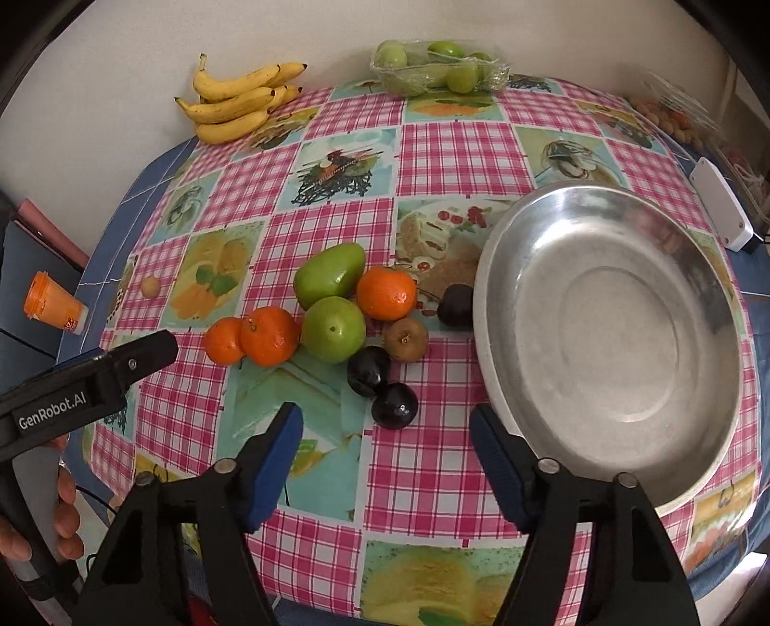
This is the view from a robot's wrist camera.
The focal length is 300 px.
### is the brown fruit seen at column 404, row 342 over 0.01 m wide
Yes.

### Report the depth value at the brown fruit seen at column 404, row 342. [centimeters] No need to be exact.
16 cm.

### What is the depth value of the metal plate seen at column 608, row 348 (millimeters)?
157 mm.

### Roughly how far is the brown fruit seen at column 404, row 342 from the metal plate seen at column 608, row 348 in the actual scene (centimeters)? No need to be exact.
14 cm.

